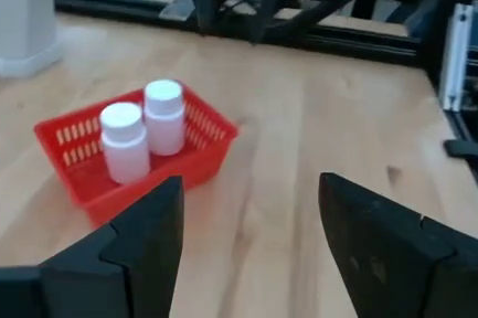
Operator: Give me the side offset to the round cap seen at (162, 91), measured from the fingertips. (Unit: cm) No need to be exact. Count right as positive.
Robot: -6
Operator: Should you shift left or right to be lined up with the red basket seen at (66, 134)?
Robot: left
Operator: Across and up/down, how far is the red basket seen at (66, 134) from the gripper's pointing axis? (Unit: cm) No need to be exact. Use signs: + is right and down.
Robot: -15, 7
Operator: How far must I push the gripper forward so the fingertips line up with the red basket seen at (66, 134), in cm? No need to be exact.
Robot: 22
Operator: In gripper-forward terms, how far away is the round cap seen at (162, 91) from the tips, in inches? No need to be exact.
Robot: 9
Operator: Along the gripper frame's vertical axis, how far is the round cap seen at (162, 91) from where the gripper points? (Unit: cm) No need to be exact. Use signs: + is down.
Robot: 3
